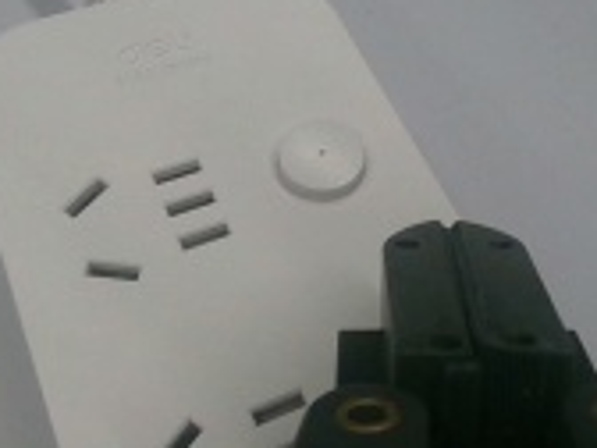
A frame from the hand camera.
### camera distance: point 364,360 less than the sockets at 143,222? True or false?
True.

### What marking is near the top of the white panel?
Faint embossed lettering

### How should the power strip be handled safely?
Hold it by its outer casing and keep fingers and metal objects out of the slots.

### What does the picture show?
A white power strip with slotted outlets and a round button lies on a pale greyish surface, with a black gripper at the lower right.

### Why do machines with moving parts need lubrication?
Lubrication reduces friction and wear between the parts that rub together.

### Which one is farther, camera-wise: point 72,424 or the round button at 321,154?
The round button at 321,154.

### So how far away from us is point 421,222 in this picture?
12.0 cm.

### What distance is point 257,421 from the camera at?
10.5 cm.

